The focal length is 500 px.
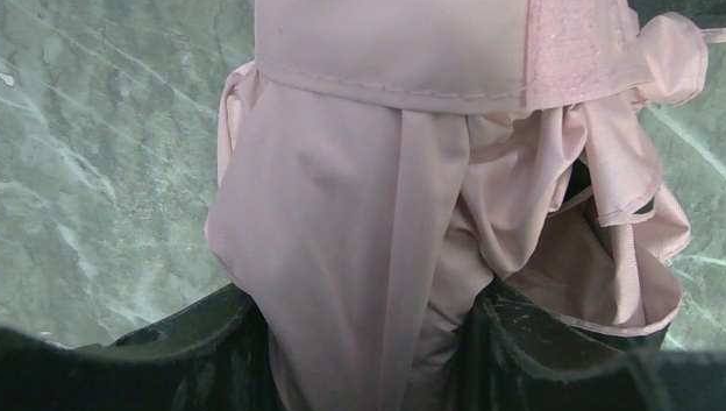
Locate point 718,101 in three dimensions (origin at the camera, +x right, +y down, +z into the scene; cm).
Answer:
(10.3, -3.0, 13.6)

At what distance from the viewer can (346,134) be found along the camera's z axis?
0.250 ft

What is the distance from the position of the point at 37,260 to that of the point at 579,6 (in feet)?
0.53

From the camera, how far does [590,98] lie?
0.252ft

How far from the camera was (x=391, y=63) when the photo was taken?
72 millimetres

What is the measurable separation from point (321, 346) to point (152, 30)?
9.2 cm

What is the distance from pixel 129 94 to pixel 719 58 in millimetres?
162

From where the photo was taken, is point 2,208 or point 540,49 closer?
point 540,49

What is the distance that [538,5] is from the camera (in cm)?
6.9

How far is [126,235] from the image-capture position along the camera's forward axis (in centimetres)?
15.3

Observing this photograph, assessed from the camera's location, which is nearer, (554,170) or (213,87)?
(554,170)

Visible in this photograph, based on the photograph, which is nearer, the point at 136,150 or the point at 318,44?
the point at 318,44

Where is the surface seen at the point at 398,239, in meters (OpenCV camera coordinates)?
(0.006, 0.005, 0.079)

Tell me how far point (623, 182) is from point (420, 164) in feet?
0.12

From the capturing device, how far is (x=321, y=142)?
7.8cm

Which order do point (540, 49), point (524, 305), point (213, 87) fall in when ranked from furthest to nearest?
1. point (213, 87)
2. point (524, 305)
3. point (540, 49)

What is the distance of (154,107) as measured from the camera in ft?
0.45

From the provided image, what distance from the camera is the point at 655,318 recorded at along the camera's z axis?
0.357 feet

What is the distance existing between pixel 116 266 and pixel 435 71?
0.13m

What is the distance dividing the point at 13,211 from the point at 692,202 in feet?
0.67

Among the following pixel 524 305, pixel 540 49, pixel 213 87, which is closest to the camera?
pixel 540 49

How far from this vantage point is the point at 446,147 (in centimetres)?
7.6

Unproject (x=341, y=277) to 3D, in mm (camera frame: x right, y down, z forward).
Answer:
(-3, 12, 84)
